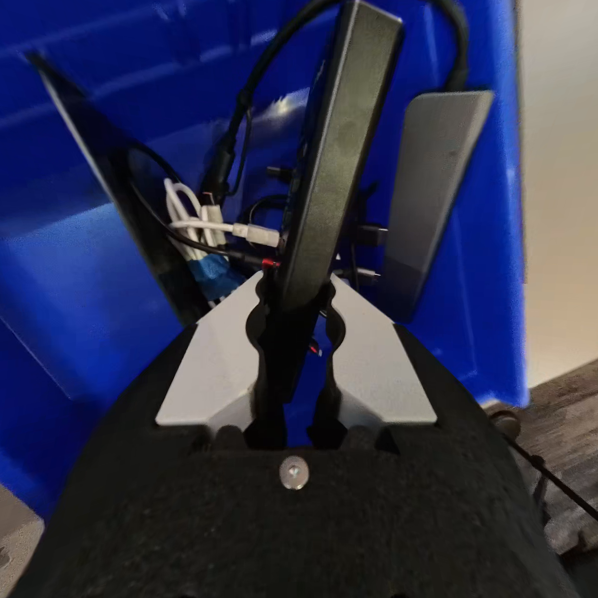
pixel (426, 135) z-depth: 4.1 inches
pixel (251, 292) z-depth: 4.4 inches
pixel (232, 202) z-depth: 6.8 inches
